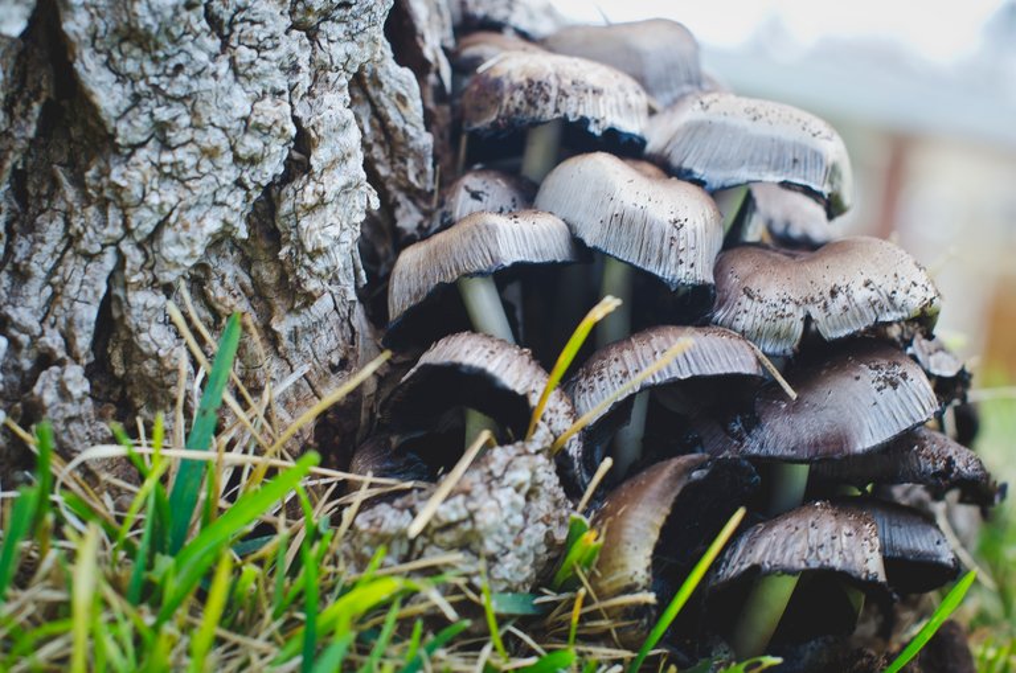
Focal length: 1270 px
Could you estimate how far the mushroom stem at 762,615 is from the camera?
255 millimeters.
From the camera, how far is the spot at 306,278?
259 millimeters.
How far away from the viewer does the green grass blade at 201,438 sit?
222 millimeters.
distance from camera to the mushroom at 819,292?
257 millimeters.
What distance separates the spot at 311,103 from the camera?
253 millimeters.
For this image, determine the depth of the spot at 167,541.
214 millimeters.
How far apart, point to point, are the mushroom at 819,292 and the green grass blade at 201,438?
125 millimeters.
